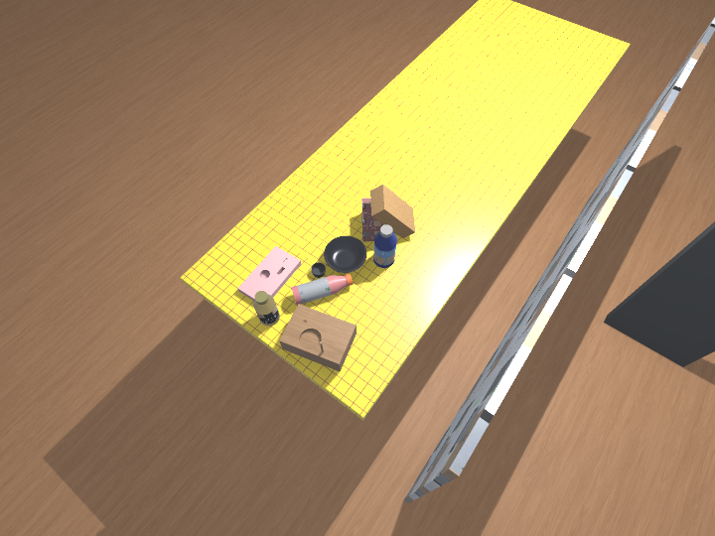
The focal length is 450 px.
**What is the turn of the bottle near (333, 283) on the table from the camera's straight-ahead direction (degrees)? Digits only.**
72

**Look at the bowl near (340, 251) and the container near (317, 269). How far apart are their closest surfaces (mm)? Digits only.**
9

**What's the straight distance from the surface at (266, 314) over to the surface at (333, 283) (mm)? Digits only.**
181

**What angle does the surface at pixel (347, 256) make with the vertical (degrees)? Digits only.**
90

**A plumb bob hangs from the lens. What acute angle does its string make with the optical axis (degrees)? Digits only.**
30

